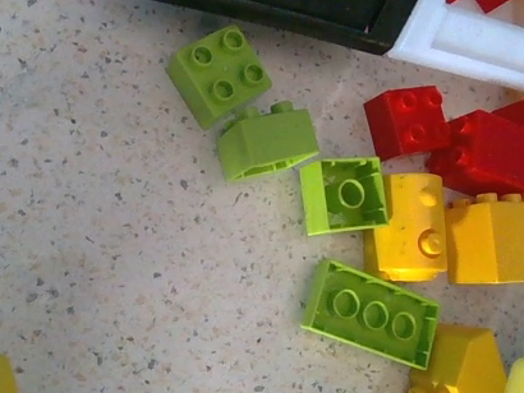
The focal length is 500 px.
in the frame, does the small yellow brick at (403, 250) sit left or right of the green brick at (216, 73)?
right
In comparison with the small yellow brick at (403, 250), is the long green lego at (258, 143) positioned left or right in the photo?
left
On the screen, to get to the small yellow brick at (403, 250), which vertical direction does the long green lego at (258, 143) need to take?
down
